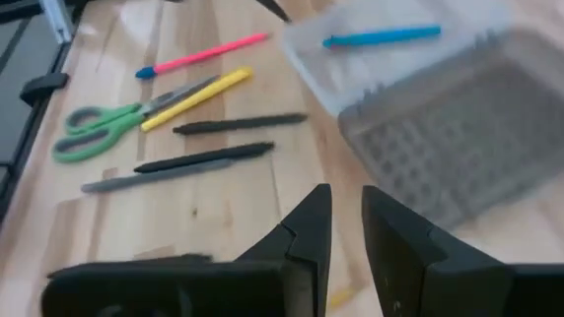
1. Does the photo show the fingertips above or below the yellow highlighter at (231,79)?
Below.
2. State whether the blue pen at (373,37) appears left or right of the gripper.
right
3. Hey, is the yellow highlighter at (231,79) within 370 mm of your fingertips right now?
Yes.
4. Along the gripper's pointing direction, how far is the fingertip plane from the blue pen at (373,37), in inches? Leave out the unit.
11.6
